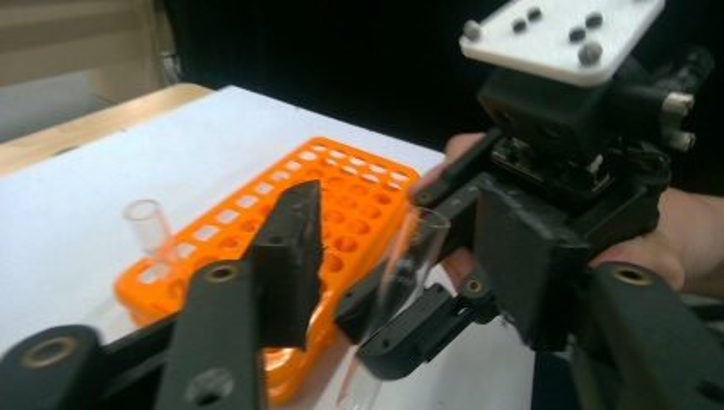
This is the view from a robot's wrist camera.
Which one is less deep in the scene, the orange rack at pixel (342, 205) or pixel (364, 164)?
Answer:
The orange rack at pixel (342, 205).
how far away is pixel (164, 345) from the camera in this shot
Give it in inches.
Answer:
2.7 inches.
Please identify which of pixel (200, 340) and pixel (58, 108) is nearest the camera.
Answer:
Pixel (200, 340).
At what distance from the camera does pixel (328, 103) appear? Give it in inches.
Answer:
49.5 inches.
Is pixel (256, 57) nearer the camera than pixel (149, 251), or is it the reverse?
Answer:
Pixel (149, 251).
